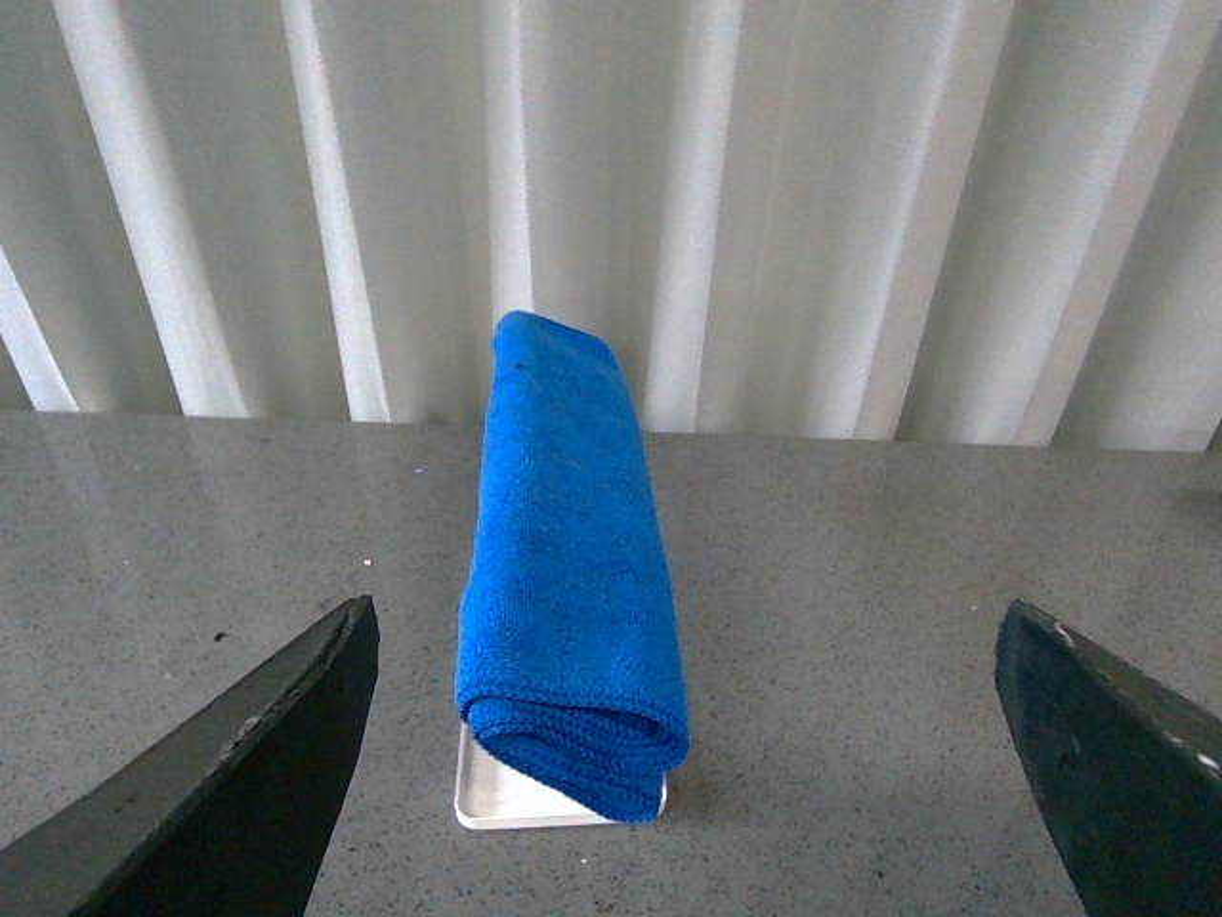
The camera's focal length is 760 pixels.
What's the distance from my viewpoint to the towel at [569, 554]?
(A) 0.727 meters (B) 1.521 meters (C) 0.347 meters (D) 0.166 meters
(C)
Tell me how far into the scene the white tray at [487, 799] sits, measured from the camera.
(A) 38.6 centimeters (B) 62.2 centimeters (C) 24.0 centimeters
(A)
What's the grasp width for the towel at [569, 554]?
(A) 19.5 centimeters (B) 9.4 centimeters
(B)
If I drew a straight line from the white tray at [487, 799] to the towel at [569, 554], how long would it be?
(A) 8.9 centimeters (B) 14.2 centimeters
(B)
